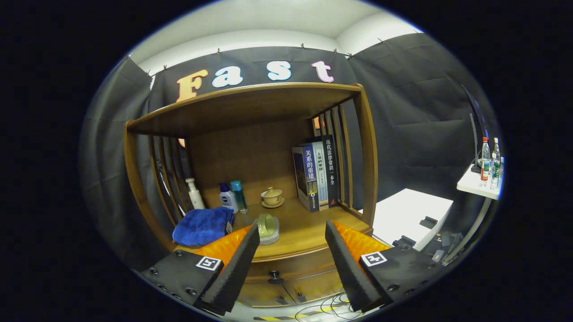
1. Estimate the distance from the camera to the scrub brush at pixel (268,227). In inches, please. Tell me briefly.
14 inches from the camera.
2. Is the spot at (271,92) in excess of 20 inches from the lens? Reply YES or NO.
NO.
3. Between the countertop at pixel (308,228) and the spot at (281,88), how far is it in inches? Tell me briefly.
~16 inches
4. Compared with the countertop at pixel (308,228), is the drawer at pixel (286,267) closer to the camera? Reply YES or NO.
YES.
